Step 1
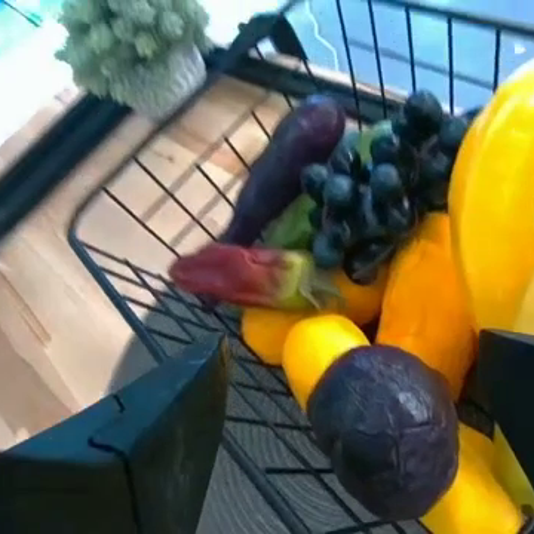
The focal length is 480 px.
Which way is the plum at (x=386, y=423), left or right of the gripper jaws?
right
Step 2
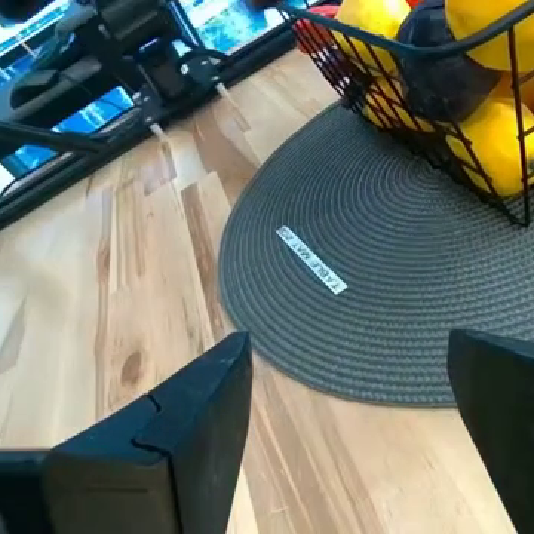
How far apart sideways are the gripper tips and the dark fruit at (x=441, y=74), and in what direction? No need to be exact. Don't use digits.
right: five centimetres
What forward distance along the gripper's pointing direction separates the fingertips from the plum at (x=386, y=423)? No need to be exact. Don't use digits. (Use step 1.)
four centimetres
